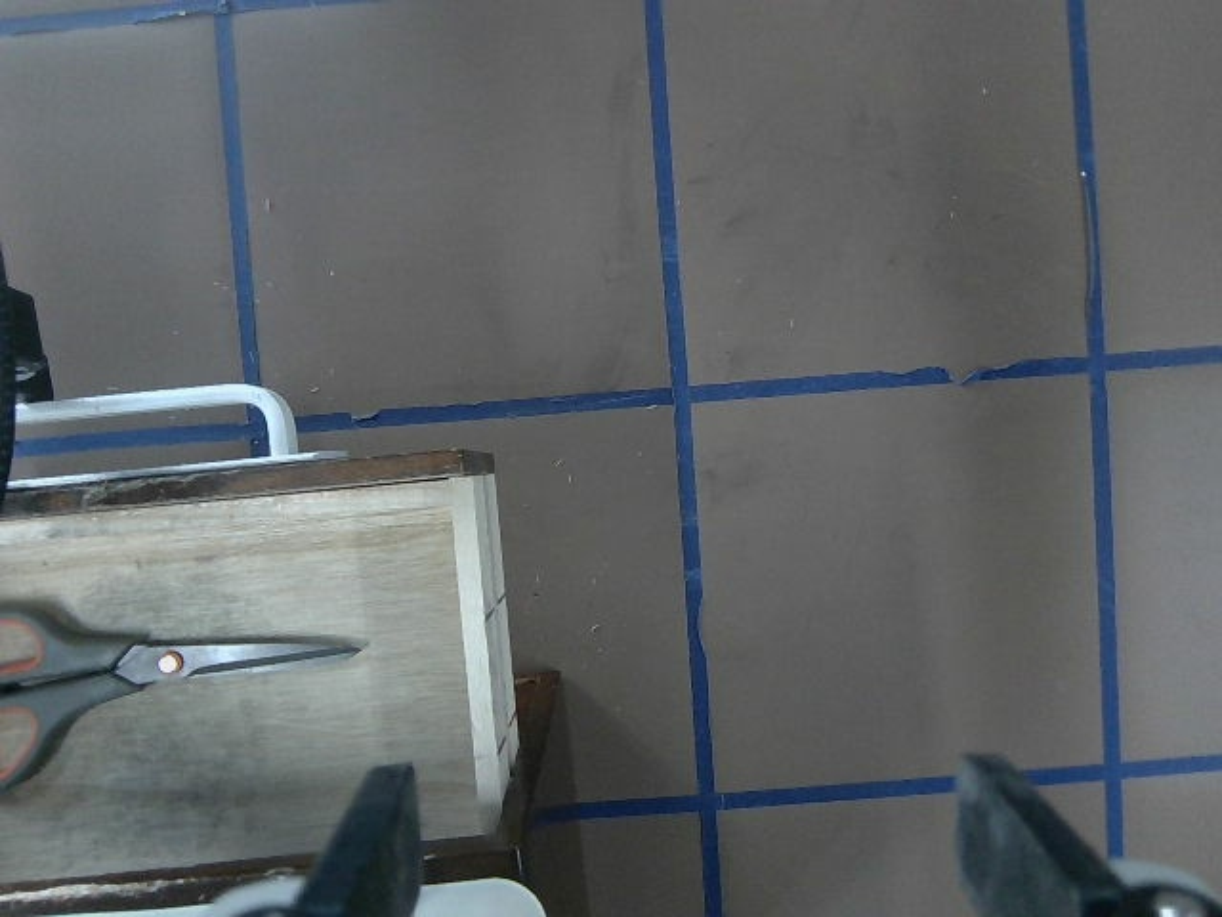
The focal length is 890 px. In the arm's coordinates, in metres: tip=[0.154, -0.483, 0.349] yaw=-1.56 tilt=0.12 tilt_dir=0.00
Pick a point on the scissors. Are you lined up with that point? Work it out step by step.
Scissors: pixel (62, 669)
Spot straight below the gripper: (641, 567)
Gap right in the image ≈ -0.236 m
Gap up in the image ≈ -0.017 m
Image right, in the arm's axes = (cos(yaw), sin(yaw)) = (cos(-1.56), sin(-1.56)) = (0.011, -1.000)
Image up, in the arm's axes = (-sin(yaw), cos(yaw)) = (1.000, 0.011)
Move = gap right · image right + gap up · image up = -0.236 · (0.011, -1.000) + (-0.017) · (1.000, 0.011) = (-0.020, 0.236) m
Goal = tip + move = (0.154, -0.483) + (-0.020, 0.236) = (0.134, -0.247) m
Length of the move = √((-0.020)² + 0.236²) = 0.237 m
Lined up (within 0.02 m)? 0.237 ≥ 0.02, so no
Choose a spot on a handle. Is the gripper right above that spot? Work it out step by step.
Handle: pixel (41, 715)
Spot straight below the gripper: (641, 567)
Gap right in the image ≈ -0.241 m
Gap up in the image ≈ -0.034 m
Image right, in the arm's axes = (cos(yaw), sin(yaw)) = (cos(-1.56), sin(-1.56)) = (0.011, -1.000)
Image up, in the arm's axes = (-sin(yaw), cos(yaw)) = (1.000, 0.011)
Move = gap right · image right + gap up · image up = -0.241 · (0.011, -1.000) + (-0.034) · (1.000, 0.011) = (-0.037, 0.241) m
Goal = tip + move = (0.154, -0.483) + (-0.037, 0.241) = (0.117, -0.242) m
Length of the move = √((-0.037)² + 0.241²) = 0.244 m
Lined up (within 0.02 m)? 0.244 ≥ 0.02, so no
